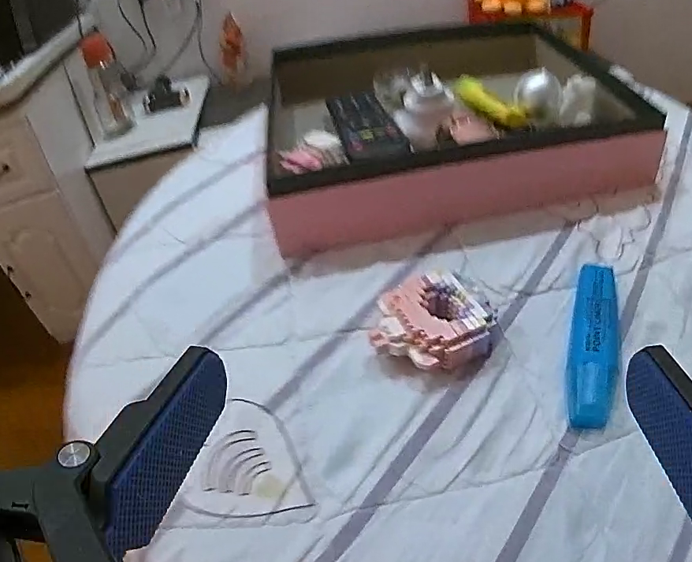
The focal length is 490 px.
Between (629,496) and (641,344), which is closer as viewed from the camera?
(629,496)

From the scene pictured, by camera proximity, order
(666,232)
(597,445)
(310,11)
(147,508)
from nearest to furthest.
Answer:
(147,508)
(597,445)
(666,232)
(310,11)

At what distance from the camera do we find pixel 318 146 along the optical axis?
1.119 feet

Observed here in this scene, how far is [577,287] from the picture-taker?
0.837 feet

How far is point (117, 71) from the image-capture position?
104.2cm

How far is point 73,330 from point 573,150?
4.408 feet

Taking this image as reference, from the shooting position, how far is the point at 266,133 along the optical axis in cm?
31.5

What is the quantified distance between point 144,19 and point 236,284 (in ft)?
4.048

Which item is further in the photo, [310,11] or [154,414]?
[310,11]

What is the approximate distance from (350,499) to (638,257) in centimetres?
21.9

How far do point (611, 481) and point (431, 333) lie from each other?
109 millimetres

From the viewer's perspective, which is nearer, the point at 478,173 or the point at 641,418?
the point at 641,418

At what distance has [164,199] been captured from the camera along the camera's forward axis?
37.7 cm

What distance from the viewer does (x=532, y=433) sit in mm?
203

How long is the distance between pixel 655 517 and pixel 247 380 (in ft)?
0.669

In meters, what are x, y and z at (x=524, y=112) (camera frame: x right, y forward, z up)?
(0.144, 0.358, 0.136)

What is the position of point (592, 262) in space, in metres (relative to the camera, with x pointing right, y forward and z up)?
(0.147, 0.267, 0.008)

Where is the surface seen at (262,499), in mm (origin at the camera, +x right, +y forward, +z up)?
(-40, 201, -98)

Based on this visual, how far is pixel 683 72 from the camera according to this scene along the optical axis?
1.477 m

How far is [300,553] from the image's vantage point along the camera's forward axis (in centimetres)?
18.1

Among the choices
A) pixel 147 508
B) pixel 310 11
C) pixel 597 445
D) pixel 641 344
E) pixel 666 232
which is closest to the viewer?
pixel 147 508

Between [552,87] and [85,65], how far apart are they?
3.687 ft

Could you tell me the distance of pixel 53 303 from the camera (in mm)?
1142
